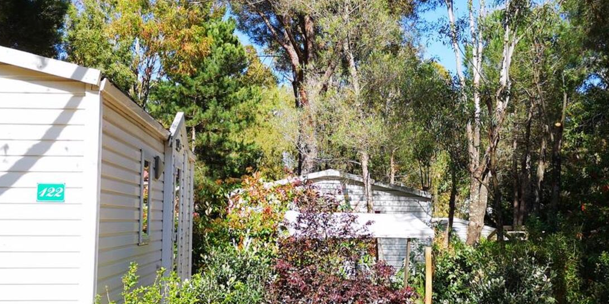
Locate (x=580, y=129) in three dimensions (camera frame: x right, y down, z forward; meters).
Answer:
(8.22, -0.68, 19.32)

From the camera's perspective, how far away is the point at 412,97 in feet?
59.8

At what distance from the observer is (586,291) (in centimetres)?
1253

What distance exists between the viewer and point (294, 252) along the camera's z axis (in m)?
7.06

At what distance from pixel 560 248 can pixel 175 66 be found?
13793 mm

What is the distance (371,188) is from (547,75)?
7.33m

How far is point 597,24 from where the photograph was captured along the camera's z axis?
16.2m

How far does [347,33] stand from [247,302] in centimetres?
1307

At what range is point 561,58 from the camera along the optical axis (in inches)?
742

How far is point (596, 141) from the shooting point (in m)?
17.1

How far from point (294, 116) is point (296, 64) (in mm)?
3919

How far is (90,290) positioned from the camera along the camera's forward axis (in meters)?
5.42

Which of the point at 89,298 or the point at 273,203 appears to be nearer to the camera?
the point at 89,298

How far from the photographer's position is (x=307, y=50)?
2353 cm

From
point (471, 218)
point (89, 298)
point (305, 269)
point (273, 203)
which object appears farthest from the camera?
point (471, 218)

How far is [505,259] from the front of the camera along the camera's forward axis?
32.8 ft

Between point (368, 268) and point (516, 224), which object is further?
point (516, 224)

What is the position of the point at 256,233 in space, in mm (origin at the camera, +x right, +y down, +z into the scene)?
(-815, 1392, 11069)

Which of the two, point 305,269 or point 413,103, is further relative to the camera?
point 413,103

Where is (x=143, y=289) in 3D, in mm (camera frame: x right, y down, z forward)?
(-1643, 1413, 6610)

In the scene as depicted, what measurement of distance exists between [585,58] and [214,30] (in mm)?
11696

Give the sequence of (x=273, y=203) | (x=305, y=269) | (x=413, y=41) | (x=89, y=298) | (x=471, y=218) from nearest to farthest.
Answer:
1. (x=89, y=298)
2. (x=305, y=269)
3. (x=273, y=203)
4. (x=471, y=218)
5. (x=413, y=41)

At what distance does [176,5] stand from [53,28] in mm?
4114
